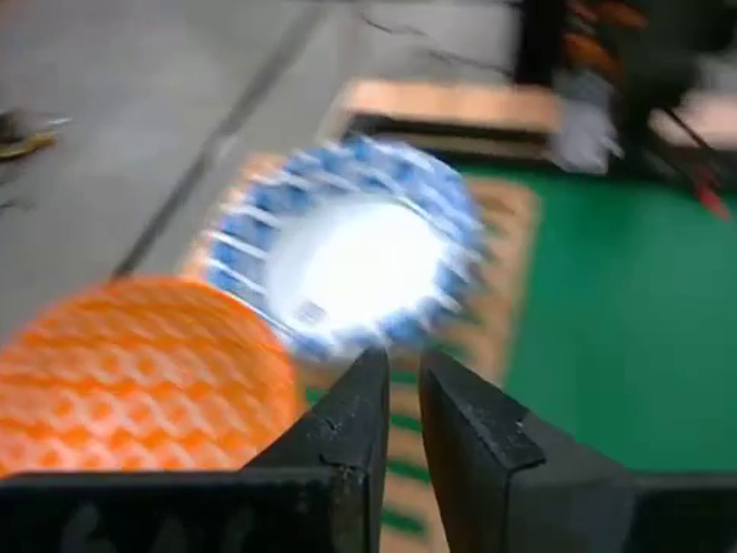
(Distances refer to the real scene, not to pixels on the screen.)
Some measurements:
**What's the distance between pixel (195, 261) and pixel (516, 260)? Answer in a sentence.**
Pixel (516, 260) lies at a distance from pixel (195, 261) of about 0.249 meters.

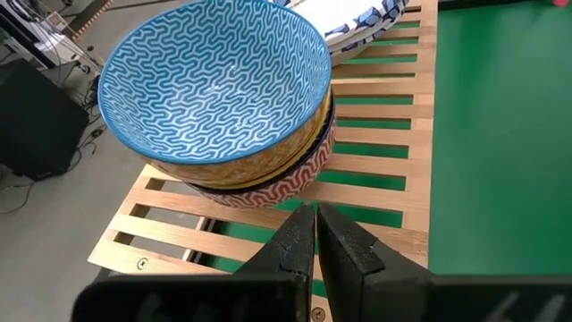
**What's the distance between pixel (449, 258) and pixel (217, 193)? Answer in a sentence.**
Pixel (217, 193) lies at a distance from pixel (449, 258) of about 0.280 meters.

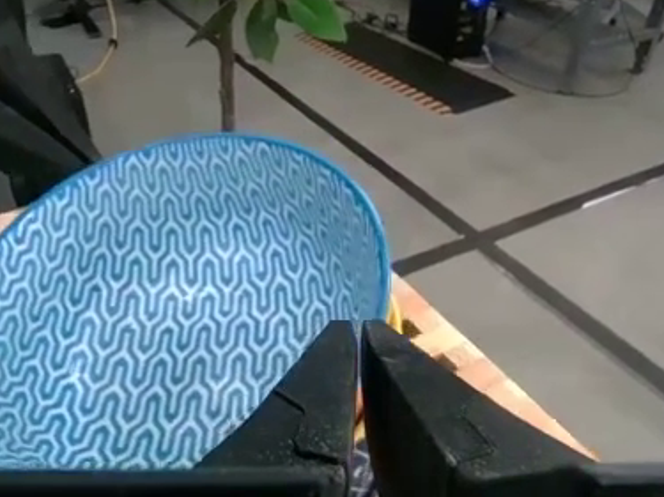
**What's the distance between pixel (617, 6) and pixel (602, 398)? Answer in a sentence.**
Pixel (602, 398) lies at a distance from pixel (617, 6) of about 2.720 meters.

